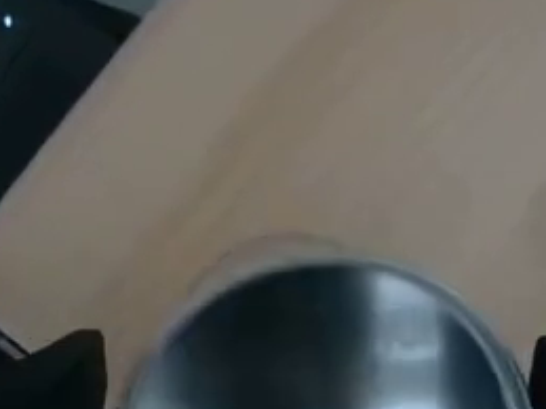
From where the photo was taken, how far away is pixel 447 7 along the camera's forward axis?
19.9 cm

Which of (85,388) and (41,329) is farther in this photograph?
(41,329)

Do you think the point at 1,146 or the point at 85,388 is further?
the point at 1,146

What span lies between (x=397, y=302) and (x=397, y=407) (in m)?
0.015

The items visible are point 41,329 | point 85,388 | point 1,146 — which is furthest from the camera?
point 1,146

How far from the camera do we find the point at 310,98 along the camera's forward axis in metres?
0.197

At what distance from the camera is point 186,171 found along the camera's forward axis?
196 mm

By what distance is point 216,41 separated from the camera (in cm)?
19.7

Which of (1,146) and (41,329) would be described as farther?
(1,146)

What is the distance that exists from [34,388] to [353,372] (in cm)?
4.4

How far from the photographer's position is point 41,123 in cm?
72.9

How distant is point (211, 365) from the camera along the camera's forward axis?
98 millimetres

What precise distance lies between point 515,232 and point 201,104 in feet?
0.321

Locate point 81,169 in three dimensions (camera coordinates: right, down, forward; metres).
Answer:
(-0.055, -0.010, 0.195)

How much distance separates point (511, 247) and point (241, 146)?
8.4cm

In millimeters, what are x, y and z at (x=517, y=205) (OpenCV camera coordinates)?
(71, 1, 198)

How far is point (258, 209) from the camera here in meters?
0.197

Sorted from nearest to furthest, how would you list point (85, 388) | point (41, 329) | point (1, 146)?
point (85, 388) → point (41, 329) → point (1, 146)

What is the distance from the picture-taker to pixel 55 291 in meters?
0.193

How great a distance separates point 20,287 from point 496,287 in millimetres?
137

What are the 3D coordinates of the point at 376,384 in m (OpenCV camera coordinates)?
(0.015, 0.026, 0.097)

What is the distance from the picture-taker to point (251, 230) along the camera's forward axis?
197 millimetres

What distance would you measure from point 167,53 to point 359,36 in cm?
5.5
